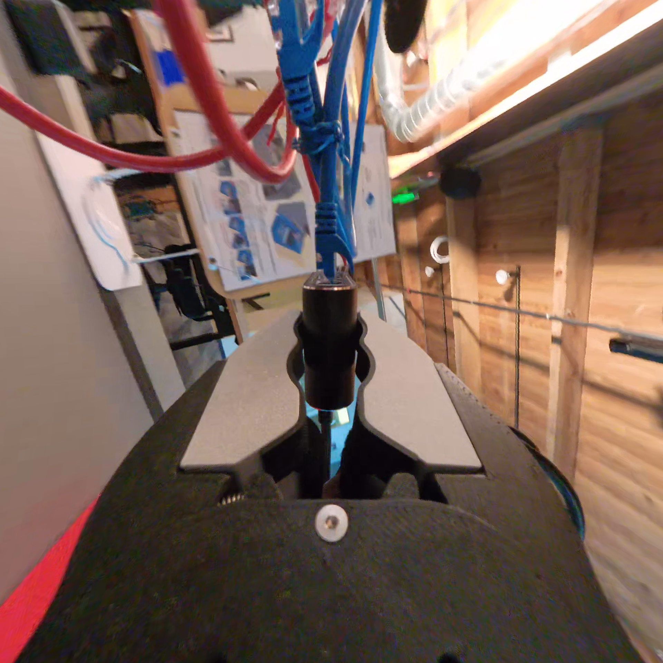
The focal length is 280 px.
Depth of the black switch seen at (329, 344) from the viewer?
4.4 inches.
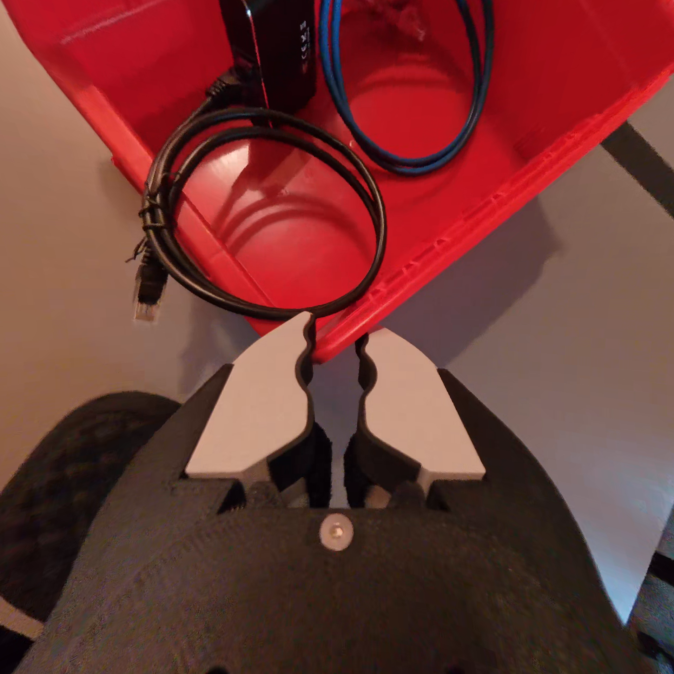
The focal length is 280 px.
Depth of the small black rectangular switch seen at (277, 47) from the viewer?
6.2 inches.
